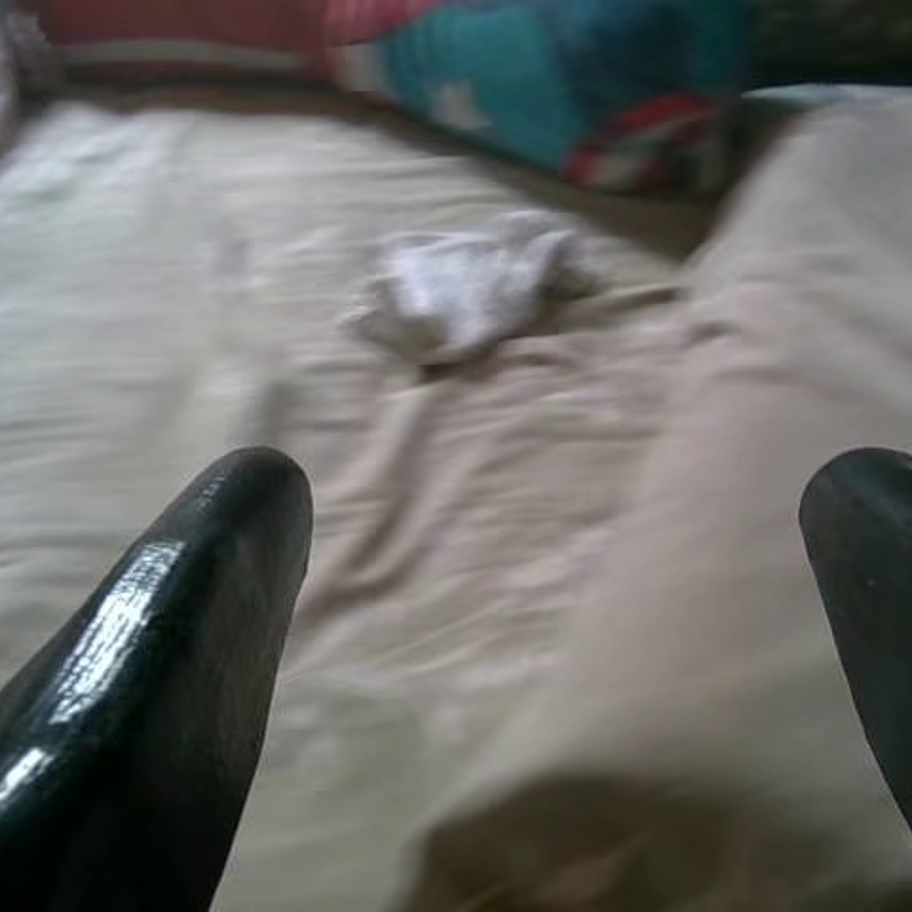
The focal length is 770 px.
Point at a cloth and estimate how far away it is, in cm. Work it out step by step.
Pixel: (449, 295)
Edge pixels: (350, 313), (590, 267)
Size in the image = sqrt((590 - 350)^2 + (313 - 267)^2) = 244 px
Actual size ≈ 19.3 cm
Distance from the camera = focal length * actual size / size in the image = 770 * 19.3 / 244 = 60.9 cm
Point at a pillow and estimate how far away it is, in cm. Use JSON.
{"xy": [605, 94], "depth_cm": 60.4}
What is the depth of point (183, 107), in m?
0.850
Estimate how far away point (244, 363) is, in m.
0.536
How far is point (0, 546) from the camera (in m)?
0.417
